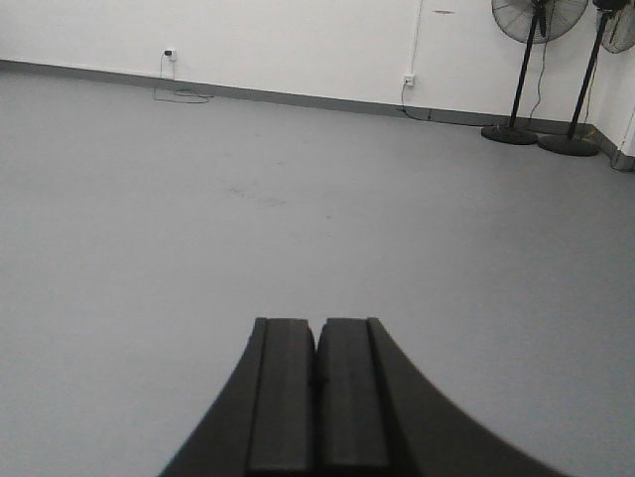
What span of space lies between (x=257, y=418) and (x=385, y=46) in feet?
13.433

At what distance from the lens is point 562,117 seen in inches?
146.75

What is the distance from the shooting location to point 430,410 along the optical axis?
0.318 ft

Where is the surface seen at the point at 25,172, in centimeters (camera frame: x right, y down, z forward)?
(-149.9, -24.3, 255.2)

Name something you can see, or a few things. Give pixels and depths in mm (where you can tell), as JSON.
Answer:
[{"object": "white wall", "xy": [298, 41], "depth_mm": 4048}, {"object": "cable", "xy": [183, 93]}]

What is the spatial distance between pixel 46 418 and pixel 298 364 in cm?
133.5

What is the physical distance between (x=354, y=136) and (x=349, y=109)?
749mm

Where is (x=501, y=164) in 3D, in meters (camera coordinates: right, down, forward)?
(1.165, -0.349, 3.120)

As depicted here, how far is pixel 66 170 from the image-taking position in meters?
2.609

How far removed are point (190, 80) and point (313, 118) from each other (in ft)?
4.286

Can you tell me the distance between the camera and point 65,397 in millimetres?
1256

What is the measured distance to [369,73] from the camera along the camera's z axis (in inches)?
157.97

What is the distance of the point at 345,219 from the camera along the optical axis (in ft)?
7.468

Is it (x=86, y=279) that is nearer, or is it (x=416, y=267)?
(x=86, y=279)

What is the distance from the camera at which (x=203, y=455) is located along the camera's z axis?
82mm

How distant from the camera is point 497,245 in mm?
2131

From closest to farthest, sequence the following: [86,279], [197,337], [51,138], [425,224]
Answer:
[197,337], [86,279], [425,224], [51,138]

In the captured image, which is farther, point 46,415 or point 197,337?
point 197,337
